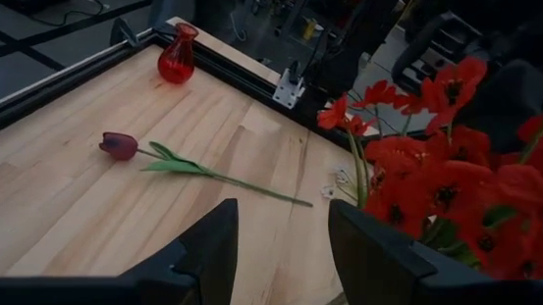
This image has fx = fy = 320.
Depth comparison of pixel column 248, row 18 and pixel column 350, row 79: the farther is pixel column 248, row 18.
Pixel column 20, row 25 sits one hundred eighty-eight centimetres from the camera.
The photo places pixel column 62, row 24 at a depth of two hundred nine centimetres.
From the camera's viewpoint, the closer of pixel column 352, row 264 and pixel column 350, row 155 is pixel column 352, row 264.
